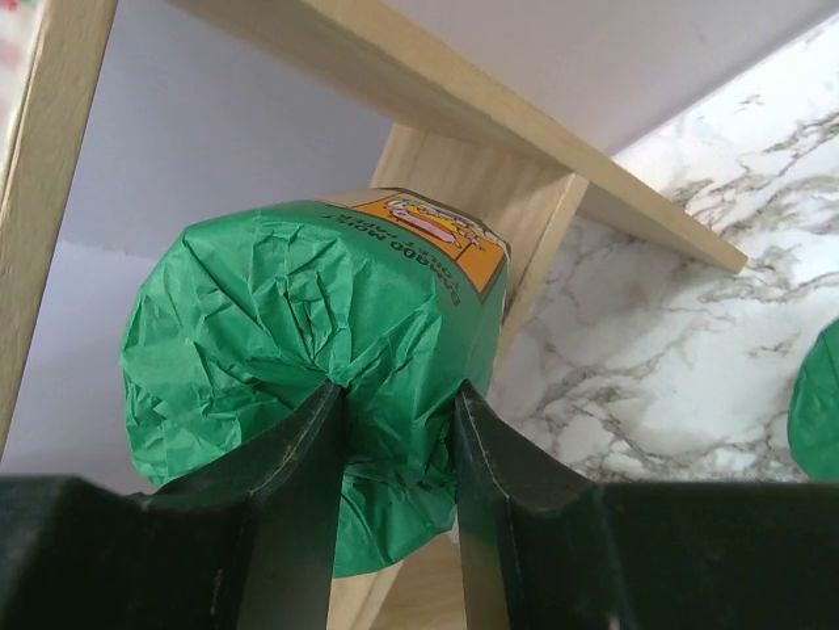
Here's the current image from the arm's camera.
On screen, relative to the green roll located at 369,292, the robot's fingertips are lower.
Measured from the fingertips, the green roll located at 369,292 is 0.035 m away.
